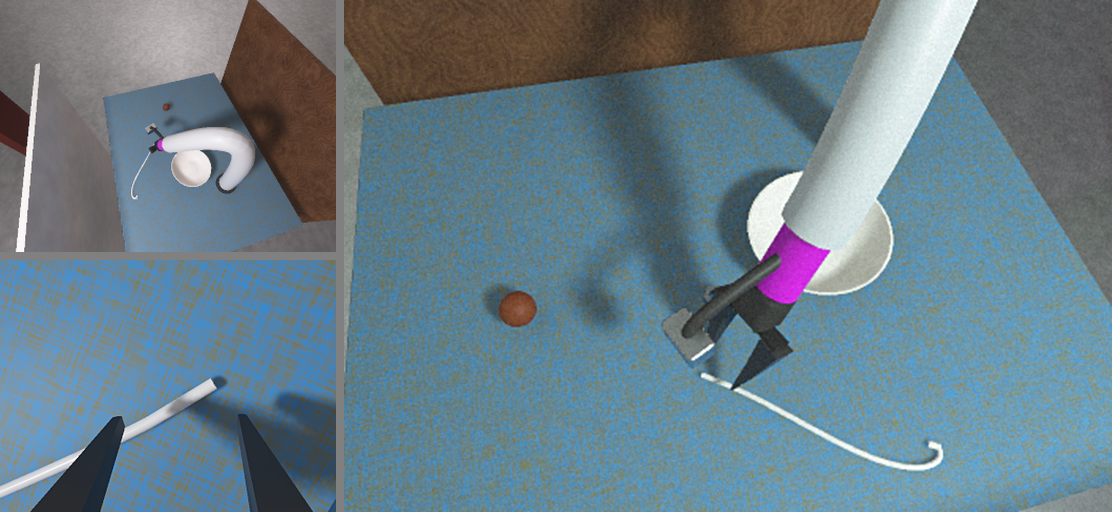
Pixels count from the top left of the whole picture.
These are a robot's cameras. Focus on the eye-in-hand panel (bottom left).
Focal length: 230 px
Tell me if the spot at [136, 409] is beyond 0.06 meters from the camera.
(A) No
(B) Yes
B
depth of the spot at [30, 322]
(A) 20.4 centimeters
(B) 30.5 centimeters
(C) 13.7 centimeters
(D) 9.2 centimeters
C
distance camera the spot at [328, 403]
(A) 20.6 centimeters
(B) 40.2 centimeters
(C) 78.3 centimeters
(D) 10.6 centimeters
D
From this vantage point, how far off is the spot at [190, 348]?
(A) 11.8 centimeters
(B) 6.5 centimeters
A
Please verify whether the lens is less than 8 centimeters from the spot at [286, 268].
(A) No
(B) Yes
A
